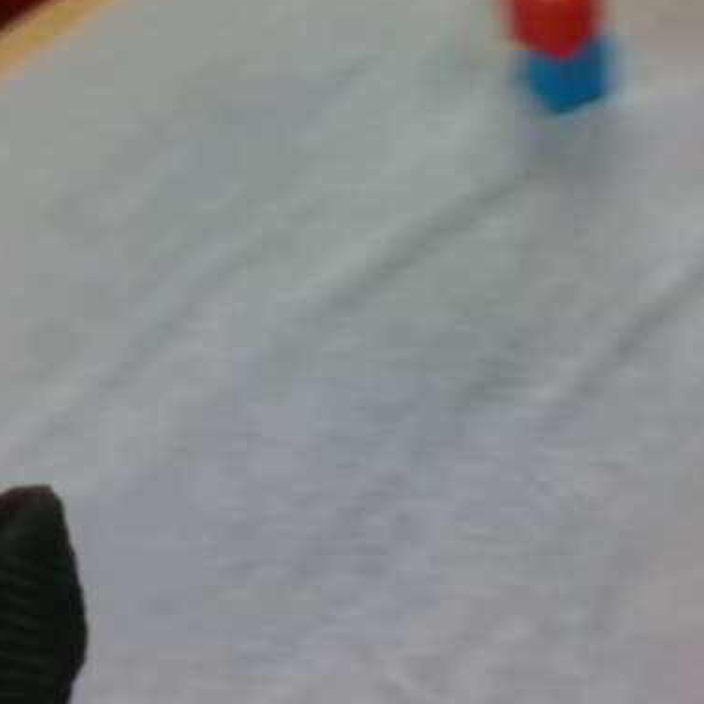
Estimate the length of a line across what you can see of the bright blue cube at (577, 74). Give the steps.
Actual span ~ 4.4 cm
Edge pixels: (530, 84), (612, 67)
Span in pixels = sqrt((612 - 530)**2 + (84 - 67)**2) = 84 px
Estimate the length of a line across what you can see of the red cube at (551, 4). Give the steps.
Actual span ~ 4.6 cm
Edge pixels: (508, 4), (599, 4)
Span in pixels = 599 - 508 = 91 px
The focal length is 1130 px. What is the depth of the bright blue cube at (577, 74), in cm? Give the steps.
Distance from the camera = focal length * actual span / span in pixels = 1130 * 4.4 / 84 = 59.2 cm
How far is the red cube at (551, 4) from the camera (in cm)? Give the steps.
Distance from the camera = focal length * actual span / span in pixels = 1130 * 4.6 / 91 = 57.1 cm
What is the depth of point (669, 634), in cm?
42.2
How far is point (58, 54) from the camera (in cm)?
71.0
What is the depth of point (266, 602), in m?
0.454
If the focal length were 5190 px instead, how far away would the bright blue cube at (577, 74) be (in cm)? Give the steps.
Distance from the camera = focal length * actual span / span in pixels = 5190 * 4.4 / 84 = 271.9 cm
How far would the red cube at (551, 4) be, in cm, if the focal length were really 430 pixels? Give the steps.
Distance from the camera = focal length * actual span / span in pixels = 430 * 4.6 / 91 = 21.7 cm
